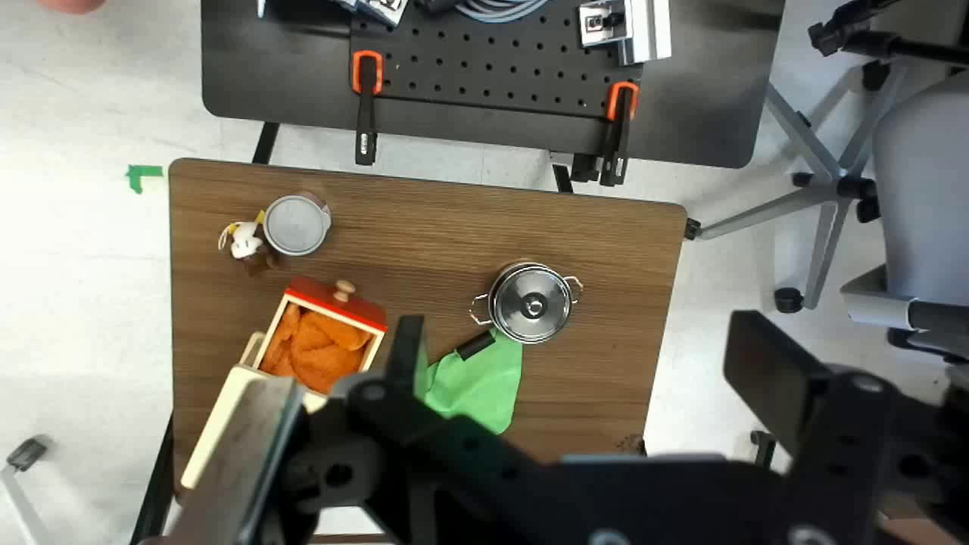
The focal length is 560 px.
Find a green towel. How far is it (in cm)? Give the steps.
Location: (472, 384)
Endpoints: (438, 362), (517, 388)
Size in the image = √((517 - 438)² + (388 - 362)²) = 83 px
Actual size ≈ 11.0 cm
Distance from the camera = focal length × actual size / size in the image = 560 × 11.0 / 83 = 74.2 cm
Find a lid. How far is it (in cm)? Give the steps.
Location: (297, 220)
Endpoints: (267, 212), (322, 239)
Size in the image = √((322 - 267)² + (239 - 212)²) = 61 px
Actual size ≈ 6.5 cm
Distance from the camera = focal length × actual size / size in the image = 560 × 6.5 / 61 = 59.7 cm
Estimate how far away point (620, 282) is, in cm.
73.7
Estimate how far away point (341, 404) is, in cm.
11.5
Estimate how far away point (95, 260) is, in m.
1.309
